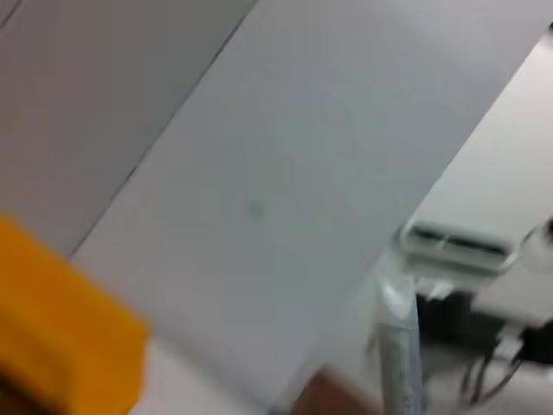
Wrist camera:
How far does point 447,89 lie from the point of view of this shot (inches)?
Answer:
Somewhere near 34.0 in.
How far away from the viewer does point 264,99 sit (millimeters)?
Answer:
870 mm or so.
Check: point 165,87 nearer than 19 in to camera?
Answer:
No
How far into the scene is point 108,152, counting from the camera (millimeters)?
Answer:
Maybe 742 mm.
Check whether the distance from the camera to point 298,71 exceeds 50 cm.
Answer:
Yes
